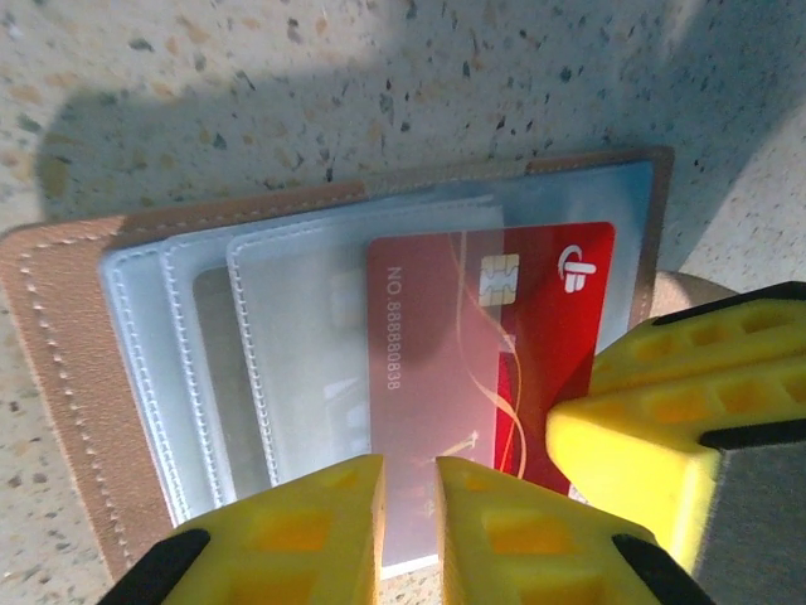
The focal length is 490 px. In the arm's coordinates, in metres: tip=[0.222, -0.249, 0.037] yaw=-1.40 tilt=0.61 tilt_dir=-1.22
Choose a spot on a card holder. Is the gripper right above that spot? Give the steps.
Card holder: pixel (63, 366)
Where the gripper would land: (369, 441)
Error right in the picture ≈ -0.050 m
Error up in the picture ≈ 0.027 m
Picture right, in the arm's axes = (cos(yaw), sin(yaw)) = (cos(-1.40), sin(-1.40)) = (0.170, -0.985)
Picture up, in the arm's axes = (-sin(yaw), cos(yaw)) = (0.985, 0.170)
Move = error right · picture right + error up · picture up = -0.050 · (0.170, -0.985) + 0.027 · (0.985, 0.170) = (0.018, 0.054) m
Goal = tip + move = (0.222, -0.249) + (0.018, 0.054) = (0.240, -0.195) m
Distance to move = √(0.018² + 0.054²) = 0.057 m
Lined up (within 0.02 m)? 0.057 ≥ 0.02, so no
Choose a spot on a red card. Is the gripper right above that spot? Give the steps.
Red card: pixel (442, 327)
Where the gripper would land: (369, 441)
Error right in the picture ≈ 0.015 m
Error up in the picture ≈ 0.025 m
Picture right, in the arm's axes = (cos(yaw), sin(yaw)) = (cos(-1.40), sin(-1.40)) = (0.170, -0.985)
Picture up, in the arm's axes = (-sin(yaw), cos(yaw)) = (0.985, 0.170)
Move = error right · picture right + error up · picture up = 0.015 · (0.170, -0.985) + 0.025 · (0.985, 0.170) = (0.027, -0.011) m
Goal = tip + move = (0.222, -0.249) + (0.027, -0.011) = (0.249, -0.260) m
Distance to move = √(0.027² + (-0.011)²) = 0.029 m
Lined up (within 0.02 m)? 0.029 ≥ 0.02, so no
